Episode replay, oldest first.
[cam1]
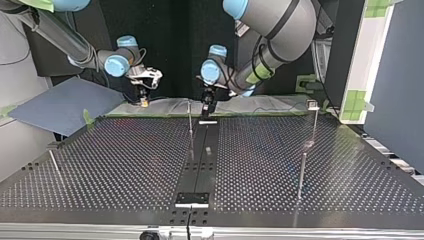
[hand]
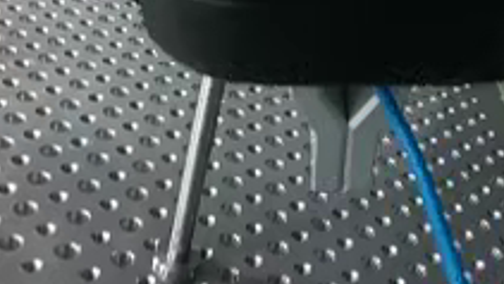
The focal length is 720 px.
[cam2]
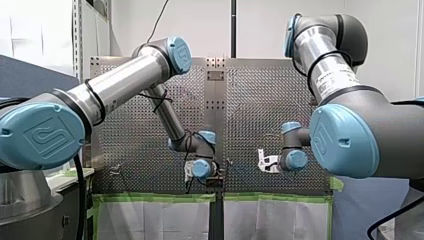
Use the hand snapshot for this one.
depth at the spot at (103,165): 32 cm
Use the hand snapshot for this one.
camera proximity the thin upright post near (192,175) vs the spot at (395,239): the thin upright post near (192,175)
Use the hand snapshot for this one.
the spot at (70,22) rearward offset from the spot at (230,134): 6 cm
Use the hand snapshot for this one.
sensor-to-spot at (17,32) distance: 40 cm
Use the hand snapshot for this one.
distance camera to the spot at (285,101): 40 cm
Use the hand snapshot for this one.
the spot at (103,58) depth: 40 cm
